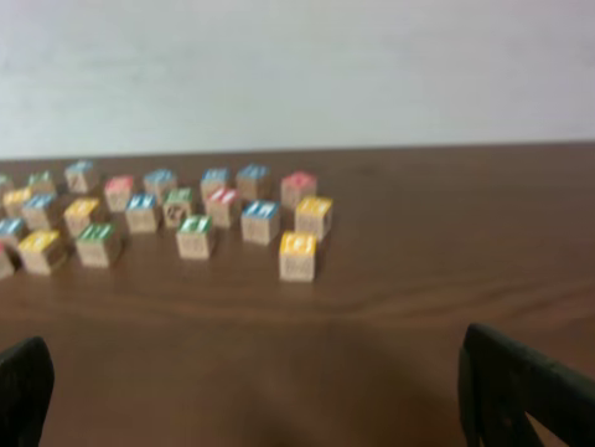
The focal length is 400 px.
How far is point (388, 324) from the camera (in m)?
0.31
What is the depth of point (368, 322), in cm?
31.2
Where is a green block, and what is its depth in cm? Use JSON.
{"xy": [197, 224], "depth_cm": 39.4}
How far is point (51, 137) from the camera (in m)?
0.64
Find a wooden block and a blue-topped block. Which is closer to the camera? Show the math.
Wooden block: pixel (299, 242), depth ≈ 35.5 cm
Blue-topped block: pixel (260, 210), depth ≈ 40.4 cm
Comparison: 35.5 < 40.4
Closer to the camera: wooden block
